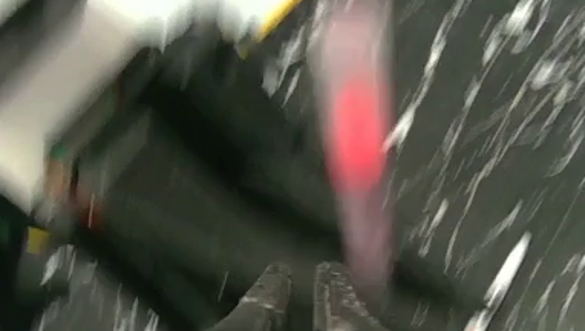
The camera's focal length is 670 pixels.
Query: What's the depth to pixel (x=120, y=80)?
Result: 0.180 m
Query: What's the depth to pixel (x=60, y=141)?
Result: 0.172 m
Query: What's the depth to pixel (x=313, y=252)?
Result: 0.187 m
Query: What's the depth to pixel (x=65, y=34)?
Result: 0.177 m
Query: What's the depth to pixel (x=118, y=77)?
Result: 0.181 m
Query: What's the depth to pixel (x=333, y=5)?
Result: 0.517 m
Query: Measure the straight-line distance from pixel (x=333, y=5) to pixel (x=120, y=80).
Result: 0.360 m
